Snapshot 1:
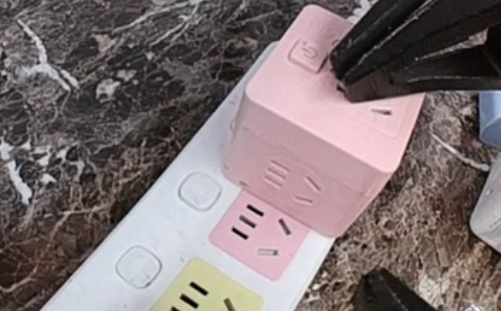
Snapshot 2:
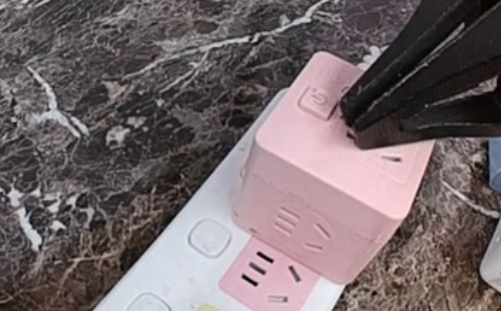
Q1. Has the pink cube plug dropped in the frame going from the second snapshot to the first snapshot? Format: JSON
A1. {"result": "no"}

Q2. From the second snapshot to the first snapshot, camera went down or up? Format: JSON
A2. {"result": "down"}

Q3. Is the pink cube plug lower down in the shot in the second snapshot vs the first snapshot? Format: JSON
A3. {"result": "yes"}

